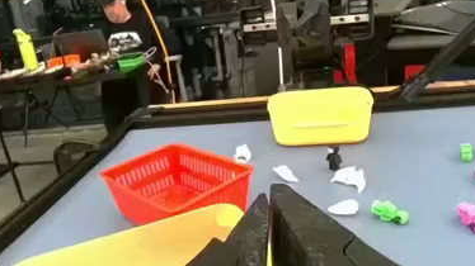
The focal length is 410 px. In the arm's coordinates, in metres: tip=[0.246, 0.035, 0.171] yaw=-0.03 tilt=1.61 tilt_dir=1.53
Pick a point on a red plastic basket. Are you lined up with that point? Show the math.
Red plastic basket: at (180, 179)
Going straight down, the gripper lands: below the image
Error right in the image ≈ -0.079 m
Error up in the image ≈ 0.401 m
Image right, in the arm's axes = (cos(yaw), sin(yaw)) = (cos(-0.03), sin(-0.03)) = (1.000, -0.030)
Image up, in the arm's axes = (-sin(yaw), cos(yaw)) = (0.030, 1.000)
Move = error right · image right + error up · image up = -0.079 · (1.000, -0.030) + 0.401 · (0.030, 1.000) = (-0.067, 0.403) m
Target = tip + move = (0.246, 0.035) + (-0.067, 0.403) = (0.179, 0.438) m
Distance to move = √((-0.067)² + 0.403²) = 0.409 m
Lined up (within 0.02 m)? 0.409 ≥ 0.02, so no
